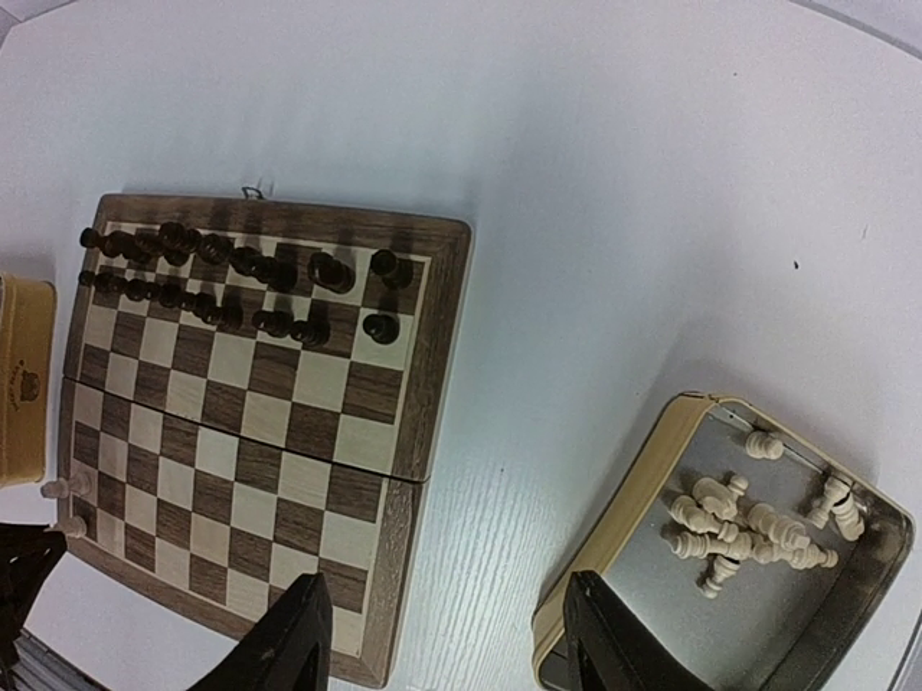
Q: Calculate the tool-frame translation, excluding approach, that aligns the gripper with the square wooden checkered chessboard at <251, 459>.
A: 11.6 cm left; 9.4 cm down.
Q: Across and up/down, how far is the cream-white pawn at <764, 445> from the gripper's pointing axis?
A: 17.7 cm right; 6.6 cm down.
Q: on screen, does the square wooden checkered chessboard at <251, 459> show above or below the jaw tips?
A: Above.
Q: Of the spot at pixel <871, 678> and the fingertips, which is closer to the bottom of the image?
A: The spot at pixel <871, 678>.
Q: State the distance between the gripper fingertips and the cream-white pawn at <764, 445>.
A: About 22.6 cm.
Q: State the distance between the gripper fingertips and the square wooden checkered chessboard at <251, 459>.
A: About 21.5 cm.
